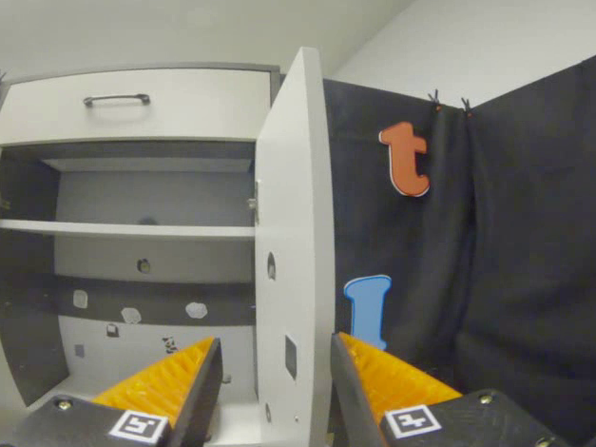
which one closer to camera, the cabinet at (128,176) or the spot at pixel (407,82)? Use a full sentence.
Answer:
In this photo, of the cabinet at (128,176) and the spot at pixel (407,82), the one closer to the camera is the cabinet at (128,176).
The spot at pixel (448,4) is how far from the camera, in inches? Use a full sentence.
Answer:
In this image, the depth of the spot at pixel (448,4) is roughly 54.4 in.
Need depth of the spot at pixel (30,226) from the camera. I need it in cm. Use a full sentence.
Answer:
The spot at pixel (30,226) is at a depth of 35.6 cm.
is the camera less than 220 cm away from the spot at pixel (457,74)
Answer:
yes
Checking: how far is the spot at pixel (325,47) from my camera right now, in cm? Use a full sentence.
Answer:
From where the picture was taken, the spot at pixel (325,47) is about 242.6 cm away.
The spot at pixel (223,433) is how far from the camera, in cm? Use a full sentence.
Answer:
The range from the camera to the spot at pixel (223,433) is 43.7 cm.
